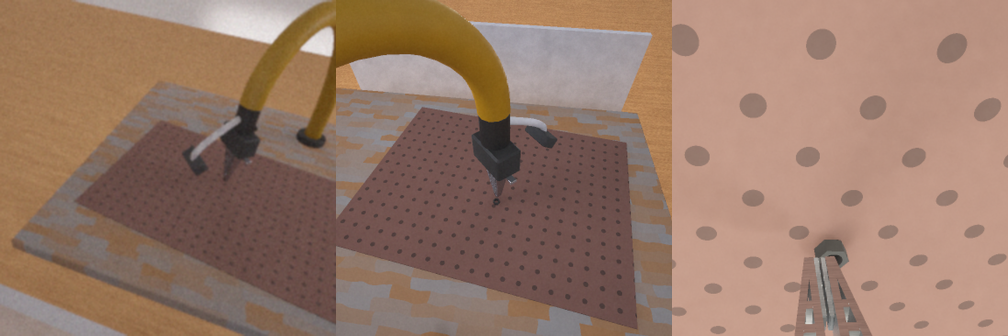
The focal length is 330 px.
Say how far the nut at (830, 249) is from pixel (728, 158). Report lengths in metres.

0.060 meters

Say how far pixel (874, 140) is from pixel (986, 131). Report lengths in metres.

0.040 meters

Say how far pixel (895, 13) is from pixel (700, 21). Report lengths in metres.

0.054 meters

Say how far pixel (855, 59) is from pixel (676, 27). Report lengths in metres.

0.052 meters

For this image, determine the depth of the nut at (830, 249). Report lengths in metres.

0.142 meters

